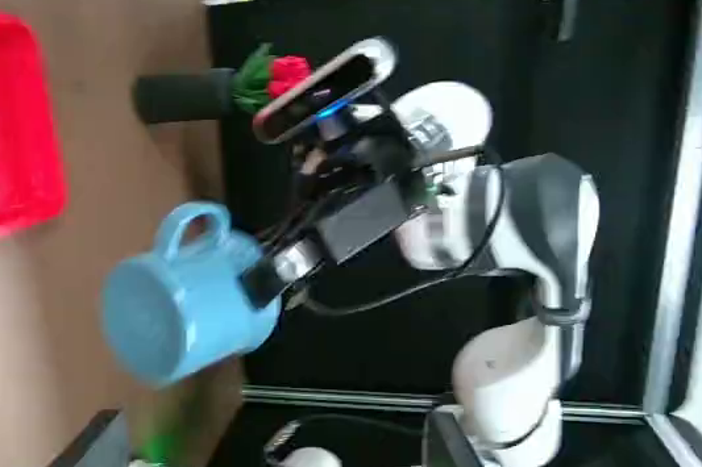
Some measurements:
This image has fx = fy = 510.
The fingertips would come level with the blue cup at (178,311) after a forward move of 15 cm.
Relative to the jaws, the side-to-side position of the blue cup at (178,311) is 7 cm to the left.
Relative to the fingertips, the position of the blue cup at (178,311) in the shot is higher.
